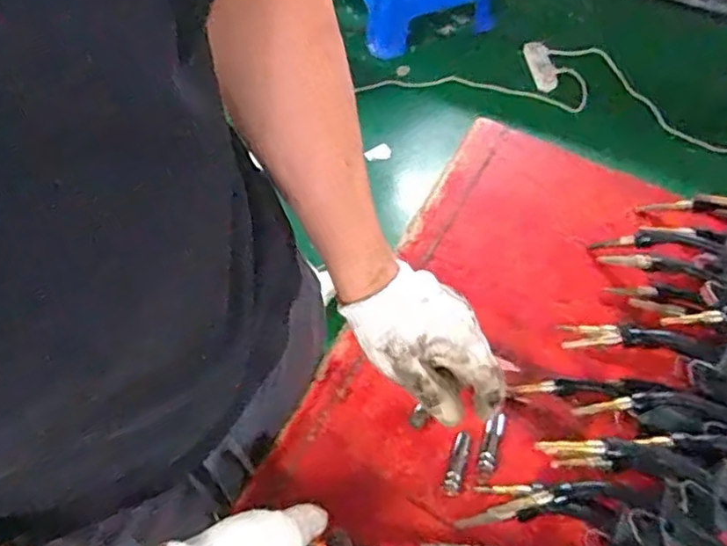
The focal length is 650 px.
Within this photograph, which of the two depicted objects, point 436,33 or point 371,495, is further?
point 436,33

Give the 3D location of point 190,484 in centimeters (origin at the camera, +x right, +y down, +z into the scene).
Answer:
(-12.4, 15.1, 45.9)

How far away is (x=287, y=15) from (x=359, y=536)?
0.411 m

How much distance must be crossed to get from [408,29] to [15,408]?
1826 mm

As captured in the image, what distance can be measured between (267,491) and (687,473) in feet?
1.072

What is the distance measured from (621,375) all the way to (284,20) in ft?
1.382

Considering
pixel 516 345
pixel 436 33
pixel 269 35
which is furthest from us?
pixel 436 33

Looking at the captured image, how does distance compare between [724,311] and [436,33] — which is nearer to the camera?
[724,311]

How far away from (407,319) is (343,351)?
139mm

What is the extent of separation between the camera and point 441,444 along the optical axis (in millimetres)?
576

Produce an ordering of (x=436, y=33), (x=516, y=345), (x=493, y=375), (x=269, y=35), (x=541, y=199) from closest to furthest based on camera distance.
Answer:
(x=269, y=35) → (x=493, y=375) → (x=516, y=345) → (x=541, y=199) → (x=436, y=33)

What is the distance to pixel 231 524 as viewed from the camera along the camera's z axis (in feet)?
1.372

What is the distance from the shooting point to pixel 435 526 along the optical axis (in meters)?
0.545

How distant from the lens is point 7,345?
309 mm

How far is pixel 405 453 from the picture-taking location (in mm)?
576

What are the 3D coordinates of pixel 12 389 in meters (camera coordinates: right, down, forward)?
(-0.173, 0.057, 0.310)

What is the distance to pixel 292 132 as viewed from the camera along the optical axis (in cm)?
44.8

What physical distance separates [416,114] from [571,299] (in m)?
1.204

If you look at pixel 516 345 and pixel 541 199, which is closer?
pixel 516 345

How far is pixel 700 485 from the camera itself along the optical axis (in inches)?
18.32

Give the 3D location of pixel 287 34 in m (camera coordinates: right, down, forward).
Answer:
(-0.049, -0.154, 0.412)

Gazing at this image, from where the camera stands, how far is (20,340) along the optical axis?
0.312m

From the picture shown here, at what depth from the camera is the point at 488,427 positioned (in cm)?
58.2
